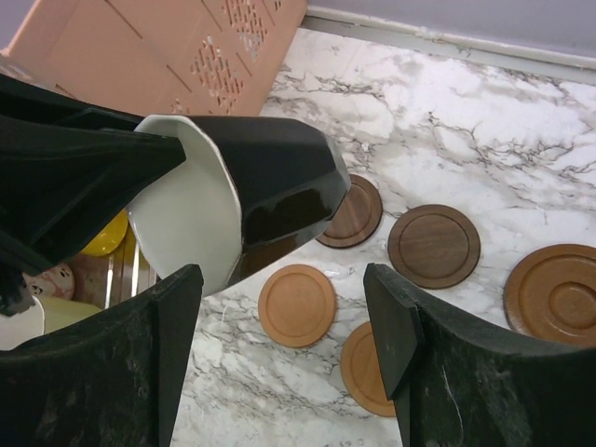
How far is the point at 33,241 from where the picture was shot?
0.142m

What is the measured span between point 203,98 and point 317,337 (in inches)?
11.36

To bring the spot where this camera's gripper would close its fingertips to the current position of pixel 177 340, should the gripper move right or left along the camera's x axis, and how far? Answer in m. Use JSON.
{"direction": "left", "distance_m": 0.032}

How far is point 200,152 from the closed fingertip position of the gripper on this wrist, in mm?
68

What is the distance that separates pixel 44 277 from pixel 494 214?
549 millimetres

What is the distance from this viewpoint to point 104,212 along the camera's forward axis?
17.0cm

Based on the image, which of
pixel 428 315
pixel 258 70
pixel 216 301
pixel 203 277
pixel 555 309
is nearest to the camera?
pixel 428 315

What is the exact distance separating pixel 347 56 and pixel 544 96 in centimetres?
24.0

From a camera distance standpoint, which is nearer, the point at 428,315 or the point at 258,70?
the point at 428,315

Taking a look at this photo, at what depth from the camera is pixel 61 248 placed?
0.160 m

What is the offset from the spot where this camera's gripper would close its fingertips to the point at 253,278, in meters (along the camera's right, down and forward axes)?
(-0.048, 0.045, 0.286)

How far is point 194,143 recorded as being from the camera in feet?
0.541

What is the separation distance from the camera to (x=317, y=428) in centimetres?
36.3

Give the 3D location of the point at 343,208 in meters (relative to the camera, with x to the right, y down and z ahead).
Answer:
(0.050, -0.020, 0.420)

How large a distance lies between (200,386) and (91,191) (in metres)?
0.324

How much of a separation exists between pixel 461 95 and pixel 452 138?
5.7 centimetres

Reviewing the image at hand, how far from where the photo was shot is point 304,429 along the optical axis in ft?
1.203

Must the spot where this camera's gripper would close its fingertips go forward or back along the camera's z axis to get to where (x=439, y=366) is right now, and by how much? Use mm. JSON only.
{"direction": "back", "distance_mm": 73}

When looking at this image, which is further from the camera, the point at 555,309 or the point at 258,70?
the point at 258,70

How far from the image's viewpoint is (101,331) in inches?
3.15

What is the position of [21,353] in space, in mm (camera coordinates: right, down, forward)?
(-49, 22, 63)

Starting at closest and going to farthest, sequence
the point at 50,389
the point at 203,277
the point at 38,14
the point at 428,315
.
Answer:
the point at 50,389
the point at 428,315
the point at 203,277
the point at 38,14

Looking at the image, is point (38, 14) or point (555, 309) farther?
point (555, 309)

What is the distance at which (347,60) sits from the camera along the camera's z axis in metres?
0.490

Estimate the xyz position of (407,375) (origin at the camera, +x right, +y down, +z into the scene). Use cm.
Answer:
(2.8, 3.9, 9.6)

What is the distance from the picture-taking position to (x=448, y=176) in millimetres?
398

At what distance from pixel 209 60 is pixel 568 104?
38.6 cm
